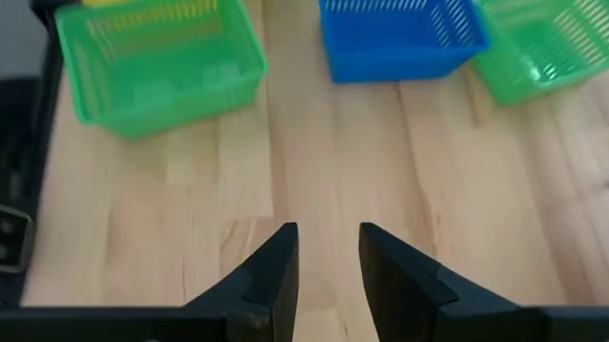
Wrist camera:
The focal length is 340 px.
Is it the case that the surface at (464, 38) lies farther from the camera than the surface at (44, 274)?
Answer: yes
What's the z-distance of the surface at (360, 60) from the camera?
Answer: The surface at (360, 60) sits about 314 millimetres away.
What's the depth to the surface at (42, 47)?
Answer: The camera is 335 millimetres from the surface at (42, 47).
How far back from the lens is the surface at (197, 258)?
Answer: 277 millimetres, roughly.
How much is the distance from the surface at (355, 139) to the surface at (360, 60)?
Answer: Just about 73 millimetres.
Distance of the surface at (355, 139) from the lens?
Answer: The camera is 329 millimetres from the surface at (355, 139).
Give me the depth of the surface at (476, 14).
Answer: I'd estimate 322 millimetres.
